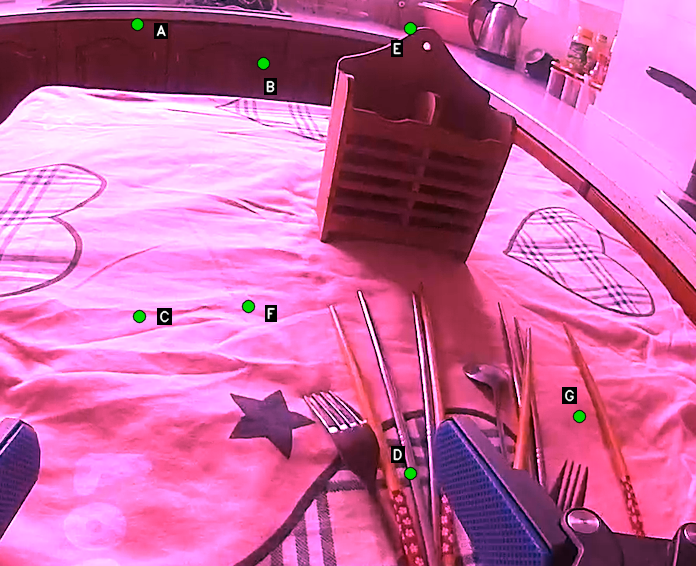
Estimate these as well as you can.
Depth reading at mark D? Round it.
9 in
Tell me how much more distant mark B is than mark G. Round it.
41 in
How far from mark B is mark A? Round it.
16 in
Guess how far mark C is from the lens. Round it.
11 in
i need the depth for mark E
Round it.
68 in
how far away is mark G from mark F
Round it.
10 in
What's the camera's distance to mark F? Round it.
12 in
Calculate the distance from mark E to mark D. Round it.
74 in
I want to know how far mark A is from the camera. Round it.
45 in
